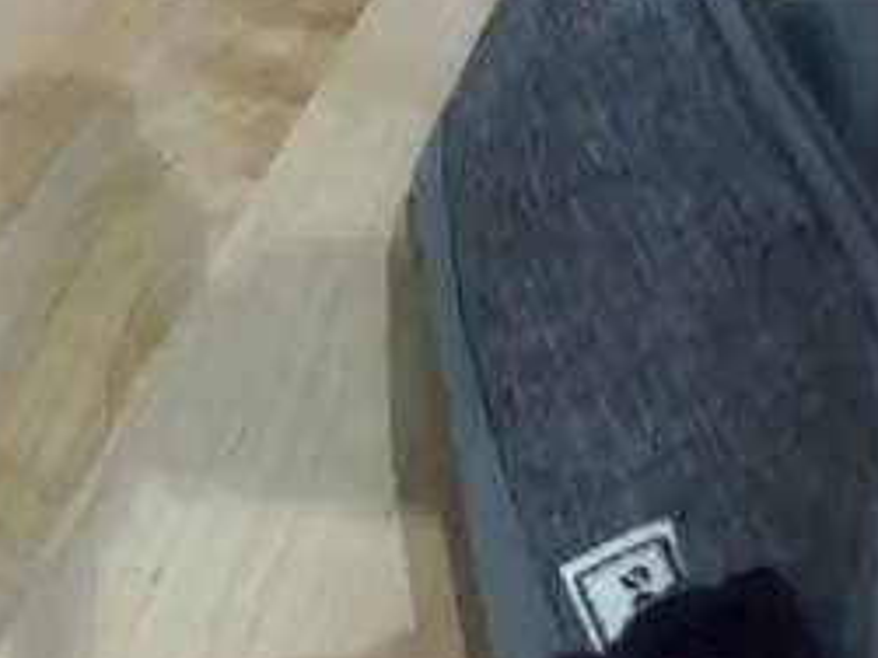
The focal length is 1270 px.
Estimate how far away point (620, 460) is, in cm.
20.5
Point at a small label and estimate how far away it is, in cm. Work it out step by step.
Pixel: (627, 572)
Edge pixels: (580, 609), (681, 553)
Apparent span = √((681 − 580)² + (609 − 553)²) = 115 px
Physical span ≈ 1.8 cm
Distance = focal length × physical span / apparent span = 1270 × 1.8 / 115 = 19.9 cm
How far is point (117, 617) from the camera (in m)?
0.244
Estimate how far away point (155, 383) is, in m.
0.276
